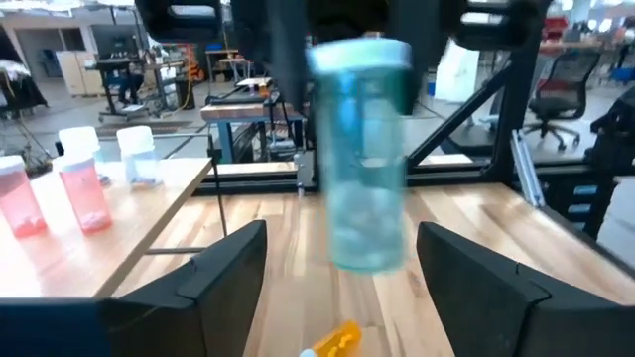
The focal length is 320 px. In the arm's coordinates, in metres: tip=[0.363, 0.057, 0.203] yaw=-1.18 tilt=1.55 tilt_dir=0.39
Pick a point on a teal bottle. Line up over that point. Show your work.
Teal bottle: pixel (364, 158)
Going straight down, the gripper lands at: (349, 237)
Gap right in the picture ≈ 0.005 m
Gap up in the picture ≈ -0.007 m, ignoring height (the point only appears above the landing spot because of the viewpoint)
Picture right, in the arm's axes = (cos(yaw), sin(yaw)) = (cos(-1.18), sin(-1.18)) = (0.381, -0.925)
Picture up, in the arm's axes = (-sin(yaw), cos(yaw)) = (0.925, 0.381)
Move = gap right · picture right + gap up · picture up = 0.005 · (0.381, -0.925) + (-0.007) · (0.925, 0.381) = (-0.005, -0.007) m
Target = tip + move = (0.363, 0.057) + (-0.005, -0.007) = (0.358, 0.050) m
Length of the move = √((-0.005)² + (-0.007)²) = 0.009 m
Lined up to begin with (within 0.02 m)? 0.009 < 0.02, so yes
